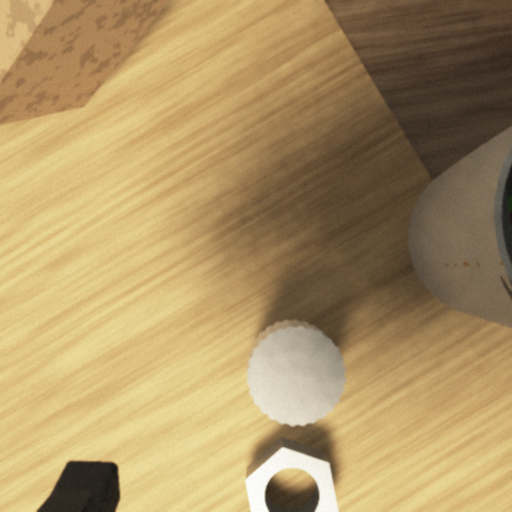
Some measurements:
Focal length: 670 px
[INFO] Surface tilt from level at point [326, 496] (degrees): 0°
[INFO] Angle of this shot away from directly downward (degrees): 1°
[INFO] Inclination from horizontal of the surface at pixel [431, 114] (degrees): 0°
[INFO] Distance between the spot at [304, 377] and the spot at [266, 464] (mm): 25 mm
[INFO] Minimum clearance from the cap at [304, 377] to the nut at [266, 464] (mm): 7 mm
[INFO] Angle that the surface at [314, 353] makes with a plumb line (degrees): 90°
